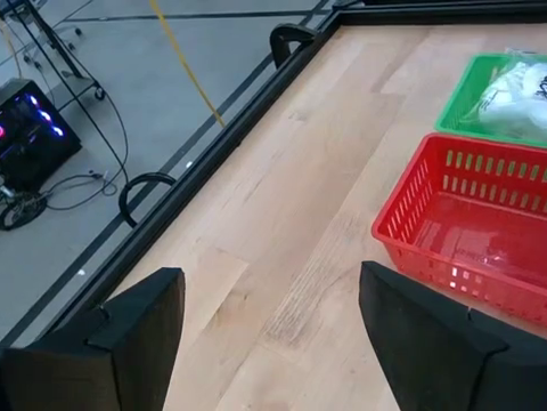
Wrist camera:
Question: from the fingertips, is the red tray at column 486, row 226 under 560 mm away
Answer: Yes

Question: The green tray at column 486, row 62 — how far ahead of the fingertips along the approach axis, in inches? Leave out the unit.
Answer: 11

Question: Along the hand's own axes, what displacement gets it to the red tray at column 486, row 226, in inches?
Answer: right 7 / down 2 / forward 7

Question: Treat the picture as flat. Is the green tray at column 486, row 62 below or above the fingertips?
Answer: Above

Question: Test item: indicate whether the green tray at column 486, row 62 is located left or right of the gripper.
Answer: right

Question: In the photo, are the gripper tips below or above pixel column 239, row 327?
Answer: Above

